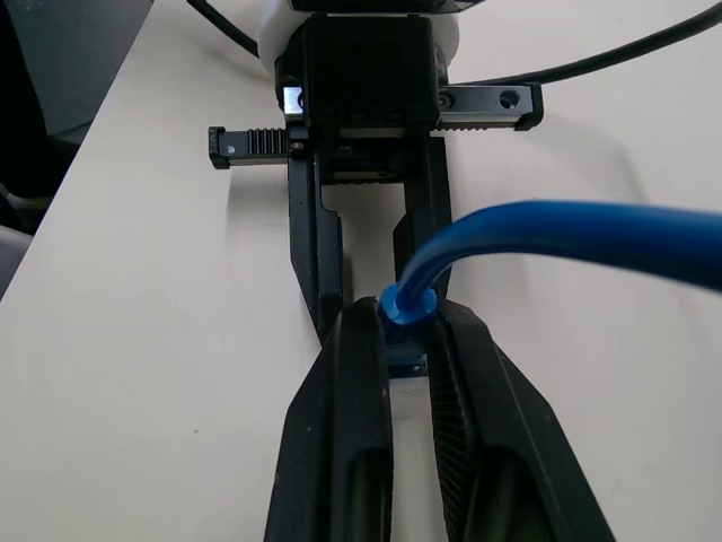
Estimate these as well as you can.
Measured from the camera, point (380, 412) is 6.3cm away.
By my estimate, point (616, 52) is 16.8cm from the camera.
Out of point (324, 269) and point (385, 302), closest to the camera is point (385, 302).
In the real scene, point (380, 412) and point (385, 302) are separated by 2.5cm, point to point.
The camera is separated from point (415, 342) by 8.8cm.
Looking through the camera, point (135, 68) is about 19.9cm away.
Point (308, 260) lies at roughly 13.0cm from the camera.
